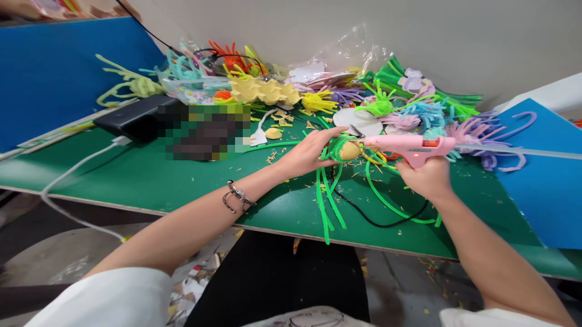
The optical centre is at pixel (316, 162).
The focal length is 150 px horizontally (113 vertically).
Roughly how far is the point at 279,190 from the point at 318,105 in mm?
309

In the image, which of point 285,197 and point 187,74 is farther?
point 187,74

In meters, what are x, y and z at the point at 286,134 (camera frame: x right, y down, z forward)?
(-0.070, -0.087, 0.349)

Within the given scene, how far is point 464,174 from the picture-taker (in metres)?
0.35

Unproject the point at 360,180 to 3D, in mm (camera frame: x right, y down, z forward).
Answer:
(87, 47, 296)

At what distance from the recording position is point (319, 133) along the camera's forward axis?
216 millimetres

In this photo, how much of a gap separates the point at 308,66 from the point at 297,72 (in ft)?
0.13

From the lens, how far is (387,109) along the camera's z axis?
15.53 inches

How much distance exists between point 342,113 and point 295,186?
0.30m

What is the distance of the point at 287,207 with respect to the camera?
24.1 centimetres

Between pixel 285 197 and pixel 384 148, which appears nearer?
pixel 384 148

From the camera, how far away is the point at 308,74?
1.424 ft

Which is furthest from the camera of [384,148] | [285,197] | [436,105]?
[436,105]

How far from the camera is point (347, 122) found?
0.40 m

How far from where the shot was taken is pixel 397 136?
0.638 ft

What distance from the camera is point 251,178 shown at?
0.707 feet

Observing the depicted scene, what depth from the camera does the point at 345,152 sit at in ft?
0.75

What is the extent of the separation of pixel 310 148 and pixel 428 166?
168mm

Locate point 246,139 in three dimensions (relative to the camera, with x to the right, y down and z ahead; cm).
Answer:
(-19.6, -8.6, 41.2)

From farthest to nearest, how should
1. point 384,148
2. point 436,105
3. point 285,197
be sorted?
point 436,105 > point 285,197 > point 384,148

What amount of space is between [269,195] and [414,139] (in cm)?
24.1

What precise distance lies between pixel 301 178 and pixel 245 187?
10.2cm
